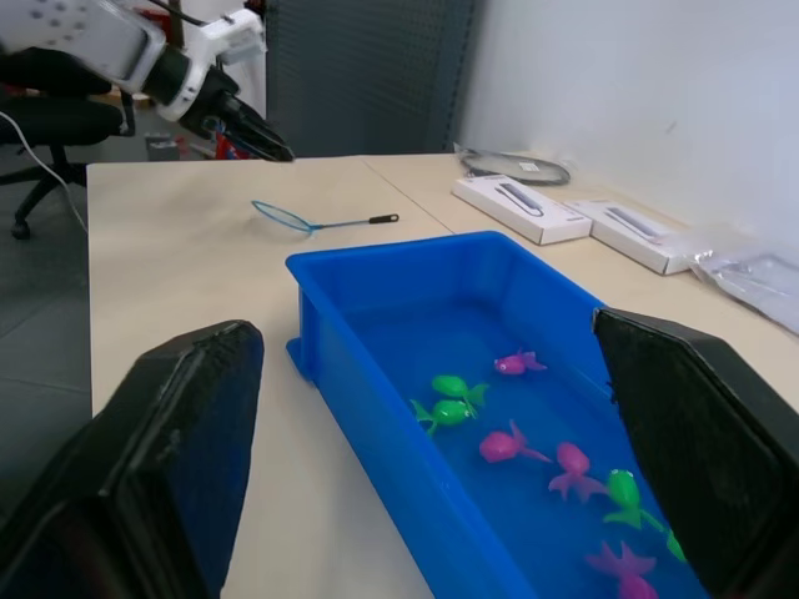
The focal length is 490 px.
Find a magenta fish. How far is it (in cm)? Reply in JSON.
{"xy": [519, 362], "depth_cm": 35.9}
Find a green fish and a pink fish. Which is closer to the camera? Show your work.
Green fish: at (447, 386), depth: about 32.7 cm
Pink fish: at (497, 448), depth: about 28.8 cm
Depths: 28.8 < 32.7
Closer to the camera: pink fish
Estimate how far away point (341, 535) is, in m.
0.255
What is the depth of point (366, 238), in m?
0.563
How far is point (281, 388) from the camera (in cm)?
33.8
